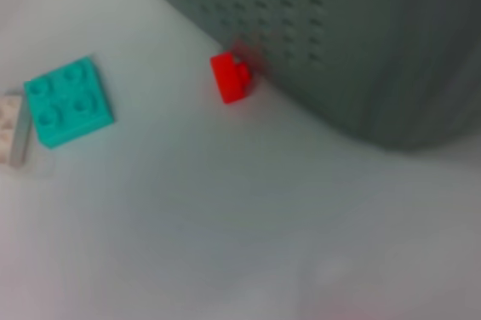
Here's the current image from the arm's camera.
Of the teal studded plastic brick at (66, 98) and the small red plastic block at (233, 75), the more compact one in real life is the small red plastic block.
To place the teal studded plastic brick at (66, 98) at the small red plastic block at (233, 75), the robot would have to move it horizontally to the right in the image.
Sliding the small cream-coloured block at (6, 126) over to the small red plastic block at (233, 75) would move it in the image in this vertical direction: up.
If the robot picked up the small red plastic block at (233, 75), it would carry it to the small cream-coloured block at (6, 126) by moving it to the left in the frame.
